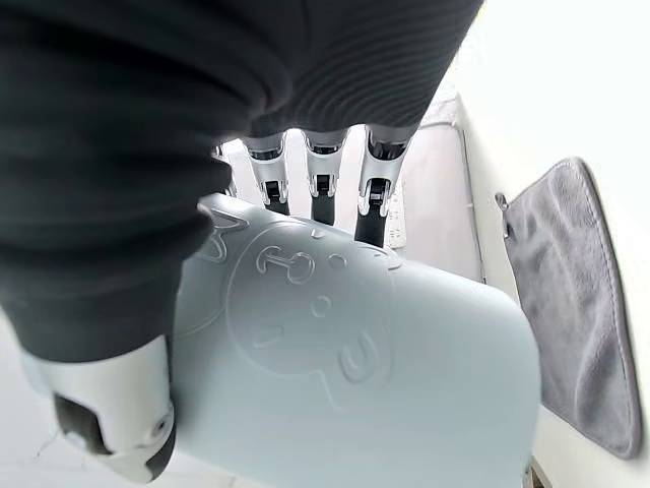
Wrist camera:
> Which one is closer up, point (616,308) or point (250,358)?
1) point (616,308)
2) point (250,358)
2
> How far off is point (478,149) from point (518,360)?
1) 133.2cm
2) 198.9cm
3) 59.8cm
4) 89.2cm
3
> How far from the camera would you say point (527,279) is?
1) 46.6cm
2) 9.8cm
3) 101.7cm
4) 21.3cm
1
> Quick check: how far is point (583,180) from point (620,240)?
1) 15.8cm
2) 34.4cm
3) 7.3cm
3
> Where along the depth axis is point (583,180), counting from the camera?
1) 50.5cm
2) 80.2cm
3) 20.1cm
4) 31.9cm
4
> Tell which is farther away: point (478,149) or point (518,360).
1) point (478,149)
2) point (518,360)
1
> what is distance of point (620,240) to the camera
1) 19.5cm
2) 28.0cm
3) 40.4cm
2
